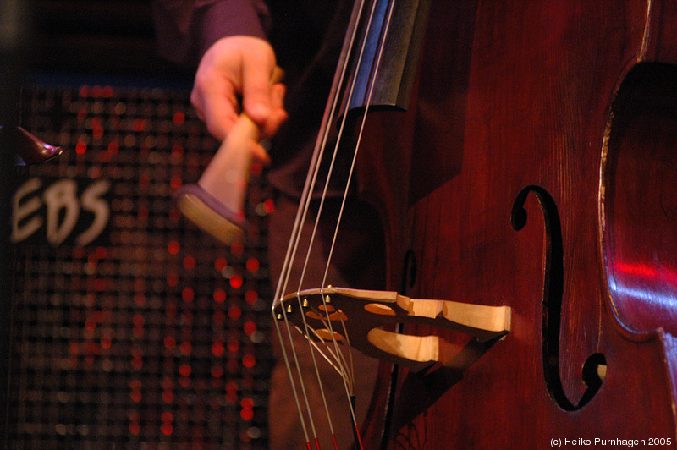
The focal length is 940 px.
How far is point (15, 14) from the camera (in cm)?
50.2
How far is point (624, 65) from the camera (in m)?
0.62
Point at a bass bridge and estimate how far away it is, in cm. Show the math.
Pixel: (383, 318)
Opposite edges: (275, 313), (509, 332)
Size in the image = sqrt((509 - 275)^2 + (332 - 313)^2) = 235 px
Real size ≈ 16.0 cm
Depth = focal length * real size / size in the image = 940 * 16.0 / 235 = 64.0 cm
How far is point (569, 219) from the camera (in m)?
0.62
